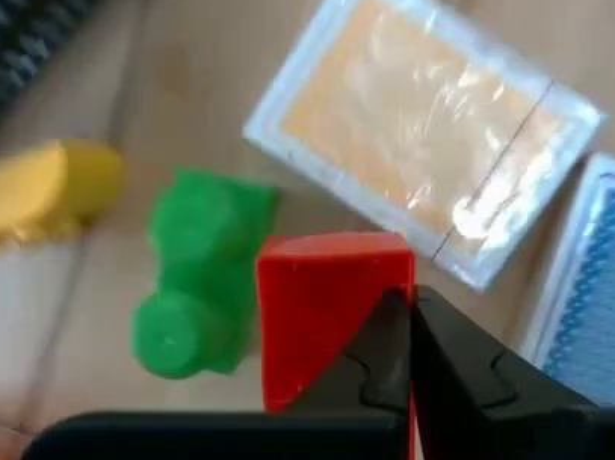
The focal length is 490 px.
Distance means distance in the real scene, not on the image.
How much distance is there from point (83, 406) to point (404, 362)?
0.539 ft

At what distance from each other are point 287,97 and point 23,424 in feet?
0.526

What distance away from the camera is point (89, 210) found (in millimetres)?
177

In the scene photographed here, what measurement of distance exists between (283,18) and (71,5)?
6.7 centimetres

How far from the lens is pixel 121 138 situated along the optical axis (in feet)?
0.604

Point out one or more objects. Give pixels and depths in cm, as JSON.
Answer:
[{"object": "red block", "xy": [325, 308], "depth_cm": 10.2}, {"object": "yellow block", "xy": [12, 199], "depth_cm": 15.7}, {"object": "plastic-wrapped orange card pack", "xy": [419, 119], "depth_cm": 14.7}, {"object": "green block", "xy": [197, 290], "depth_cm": 14.7}]

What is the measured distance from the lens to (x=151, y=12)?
179 mm

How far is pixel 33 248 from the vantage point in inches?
7.56

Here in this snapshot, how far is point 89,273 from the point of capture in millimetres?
190

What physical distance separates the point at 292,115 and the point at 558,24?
95 millimetres

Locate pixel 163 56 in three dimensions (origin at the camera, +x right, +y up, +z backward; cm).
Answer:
(-5.0, 6.2, -17.9)

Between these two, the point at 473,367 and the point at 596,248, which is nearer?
the point at 473,367

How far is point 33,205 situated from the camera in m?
0.156

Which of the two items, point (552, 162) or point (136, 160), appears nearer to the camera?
point (552, 162)

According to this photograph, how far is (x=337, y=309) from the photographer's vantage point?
0.333 feet

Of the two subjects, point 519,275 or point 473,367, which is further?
point 519,275

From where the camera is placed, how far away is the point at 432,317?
8.7 centimetres

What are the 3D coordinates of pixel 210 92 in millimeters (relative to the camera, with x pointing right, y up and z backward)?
(-34, 49, -177)
